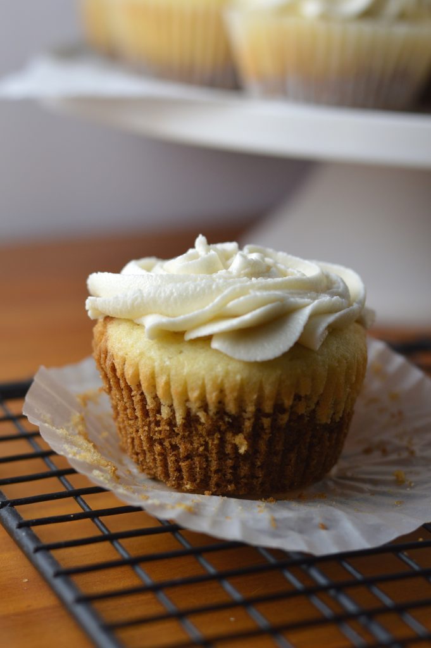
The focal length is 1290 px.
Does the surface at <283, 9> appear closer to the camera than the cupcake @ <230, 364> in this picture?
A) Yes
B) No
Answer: B
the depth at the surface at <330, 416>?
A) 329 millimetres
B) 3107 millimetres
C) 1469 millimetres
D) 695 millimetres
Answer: A
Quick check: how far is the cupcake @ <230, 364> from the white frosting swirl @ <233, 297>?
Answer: 16 millimetres.
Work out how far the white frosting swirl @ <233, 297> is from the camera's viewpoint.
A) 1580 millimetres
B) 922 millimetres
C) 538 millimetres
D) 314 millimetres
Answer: D
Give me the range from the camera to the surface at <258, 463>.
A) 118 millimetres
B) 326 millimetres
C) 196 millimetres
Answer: B
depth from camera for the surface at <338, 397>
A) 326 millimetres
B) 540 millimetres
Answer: A
